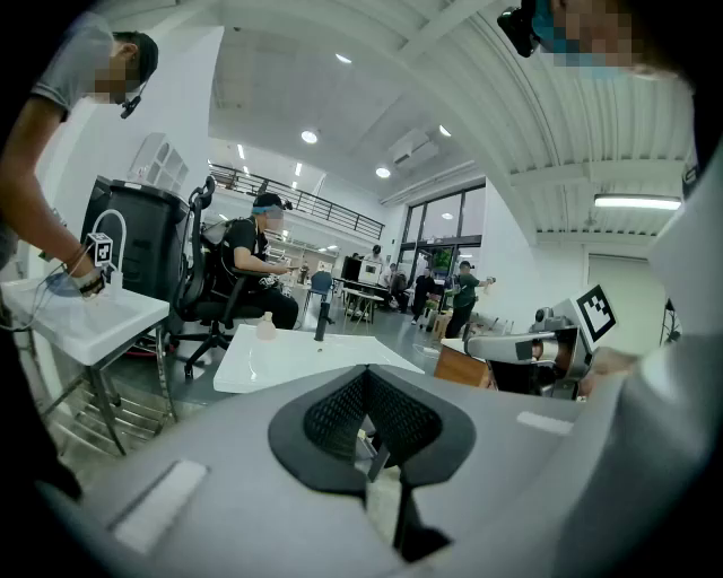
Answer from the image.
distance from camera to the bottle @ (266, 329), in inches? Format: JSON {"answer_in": 23.7}
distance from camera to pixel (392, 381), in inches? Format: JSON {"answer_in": 3.2}
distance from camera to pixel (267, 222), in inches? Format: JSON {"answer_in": 41.5}
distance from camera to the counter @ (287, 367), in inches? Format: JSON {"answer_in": 18.9}
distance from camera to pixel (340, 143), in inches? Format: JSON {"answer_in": 179.2}
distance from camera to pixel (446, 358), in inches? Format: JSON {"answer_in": 48.3}
